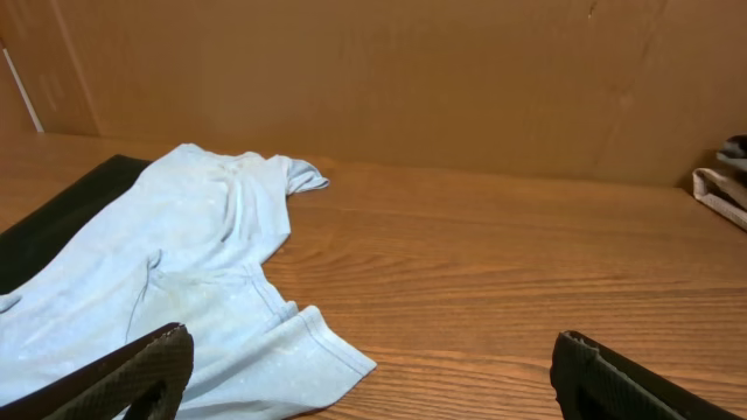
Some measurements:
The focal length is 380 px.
For the fingertips to be even with the black garment at pixel [37, 237], the arm must advance 243mm.
The TCP must translate sideways to align with the black garment at pixel [37, 237], by 326mm left.
